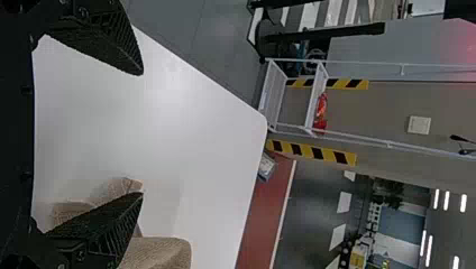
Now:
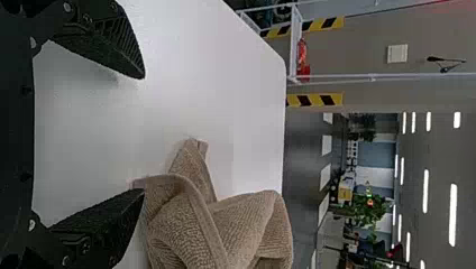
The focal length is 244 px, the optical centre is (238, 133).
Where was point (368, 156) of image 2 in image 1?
[392, 224]
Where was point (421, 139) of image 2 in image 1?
[454, 219]
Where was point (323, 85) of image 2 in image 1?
[338, 142]
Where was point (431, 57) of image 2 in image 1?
[454, 136]
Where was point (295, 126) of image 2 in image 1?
[310, 176]
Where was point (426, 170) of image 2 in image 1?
[456, 258]
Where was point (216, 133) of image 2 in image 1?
[159, 176]
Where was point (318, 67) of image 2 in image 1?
[337, 123]
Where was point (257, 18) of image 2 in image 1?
[287, 67]
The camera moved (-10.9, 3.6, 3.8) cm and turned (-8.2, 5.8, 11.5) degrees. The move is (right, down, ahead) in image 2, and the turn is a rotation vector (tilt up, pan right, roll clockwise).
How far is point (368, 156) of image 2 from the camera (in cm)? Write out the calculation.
Match in image 1: (392, 224)
Lens distortion: small
Without the rotation = (392, 224) rotated by (8.2, -5.8, -11.5) degrees = (365, 155)
Parallax in x = 365 − 368 = -3 px, too small to triangulate
Depth by eye ≈ 1129.0 cm
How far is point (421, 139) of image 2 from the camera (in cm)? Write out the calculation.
Match in image 1: (454, 219)
Lens distortion: small
Without the rotation = (454, 219) rotated by (8.2, -5.8, -11.5) degrees = (417, 139)
Parallax in x = 417 − 421 = -4 px, too small to triangulate
Depth by eye ≈ 767.7 cm
